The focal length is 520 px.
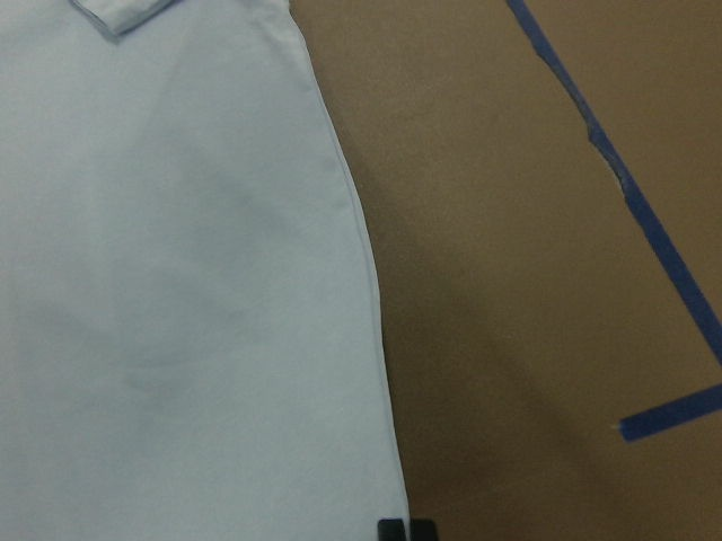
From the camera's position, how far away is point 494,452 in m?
0.232

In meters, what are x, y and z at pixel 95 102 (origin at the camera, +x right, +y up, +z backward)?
(-0.170, 0.106, -0.331)

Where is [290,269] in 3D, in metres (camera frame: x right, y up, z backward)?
(-0.038, -0.001, -0.275)

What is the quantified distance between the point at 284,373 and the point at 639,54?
26.6cm

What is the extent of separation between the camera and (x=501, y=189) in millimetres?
278

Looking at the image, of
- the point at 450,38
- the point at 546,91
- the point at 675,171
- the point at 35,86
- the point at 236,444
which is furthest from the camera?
the point at 35,86

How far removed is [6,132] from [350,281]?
9.79 inches

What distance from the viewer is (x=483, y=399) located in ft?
0.791

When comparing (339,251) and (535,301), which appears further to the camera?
(339,251)

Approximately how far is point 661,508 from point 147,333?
0.252 metres

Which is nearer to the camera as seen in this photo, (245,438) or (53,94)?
(245,438)

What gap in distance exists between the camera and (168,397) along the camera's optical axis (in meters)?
0.258

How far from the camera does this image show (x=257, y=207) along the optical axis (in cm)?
29.0

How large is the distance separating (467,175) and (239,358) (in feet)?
0.506

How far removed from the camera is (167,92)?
32.8 centimetres

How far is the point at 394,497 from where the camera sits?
0.753 ft

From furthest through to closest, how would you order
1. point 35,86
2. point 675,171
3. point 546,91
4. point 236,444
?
point 35,86 > point 546,91 > point 675,171 > point 236,444

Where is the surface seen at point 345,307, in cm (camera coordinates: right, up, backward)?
(-0.8, -1.9, -26.3)

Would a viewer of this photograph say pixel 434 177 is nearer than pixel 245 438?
No

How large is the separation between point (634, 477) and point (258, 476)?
16.5 centimetres

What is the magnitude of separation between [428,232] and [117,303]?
0.170m

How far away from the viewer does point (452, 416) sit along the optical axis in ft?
0.786

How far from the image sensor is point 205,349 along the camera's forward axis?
0.867 ft
